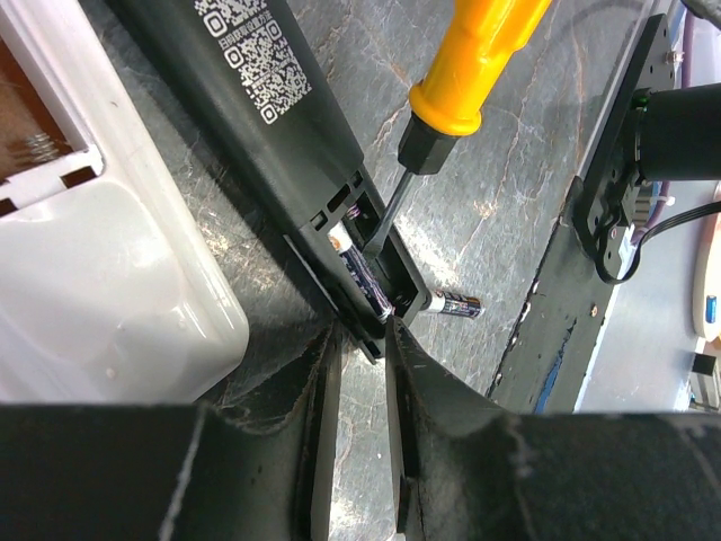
Q1. Checking: how far is the spot at (x=96, y=59) from my camera right now? No need to be exact.
A1. Its depth is about 8cm.

Q2. At what distance from the camera does the spot at (x=472, y=326) appear? No need to be exact.
A2. It's 22cm away.

Q3. Which is closest to the camera between the spot at (x=567, y=26) and the spot at (x=122, y=122)?
A3. Closer: the spot at (x=122, y=122)

Q4. Tell me by how much the spot at (x=457, y=193) is farther from the camera than the spot at (x=54, y=18). No need to be exact.
A4. That's about 12cm.

Q5. camera to the spot at (x=231, y=505) distance pls
No need to be exact.
A5. I'd say 4cm.

Q6. Based on this photo, what's the distance between the spot at (x=96, y=59) and the spot at (x=472, y=326)? No need to be exact.
A6. About 18cm apart.

Q7. Next, the distance between the spot at (x=457, y=193) and the spot at (x=122, y=122). No need to be exact.
A7. About 14cm apart.

